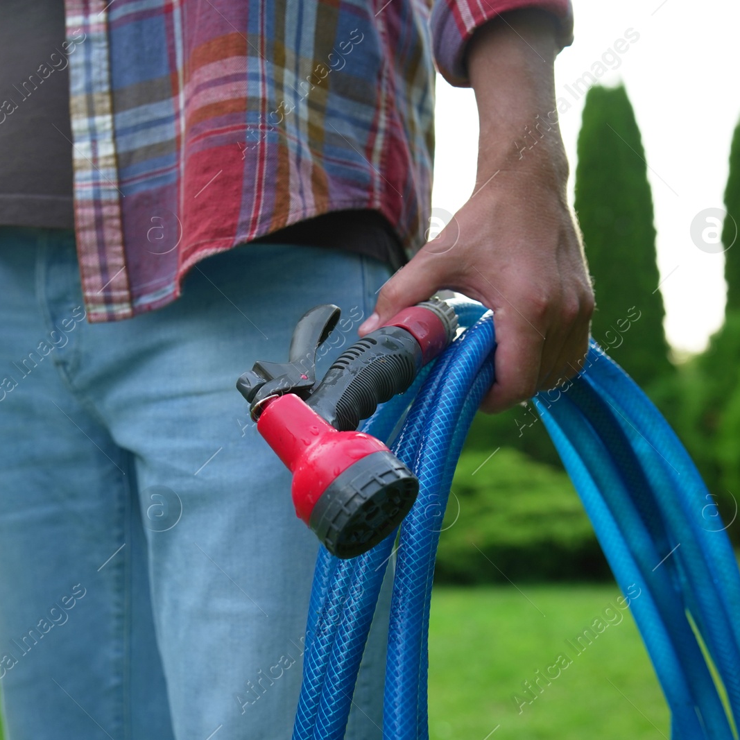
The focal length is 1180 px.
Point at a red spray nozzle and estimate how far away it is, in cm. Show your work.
Position in the image: (332, 415)
Edges: (325, 546), (363, 338)
Size in the image = √((363 − 325)² + (546 − 338)²) = 211 px
Physical size ≈ 11.5 cm
Distance from the camera = focal length × physical size ÷ size in the image = 1180 × 11.5 ÷ 211 = 64.3 cm
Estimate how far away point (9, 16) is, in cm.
79.3
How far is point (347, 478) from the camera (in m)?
0.607
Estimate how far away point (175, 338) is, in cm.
73.9
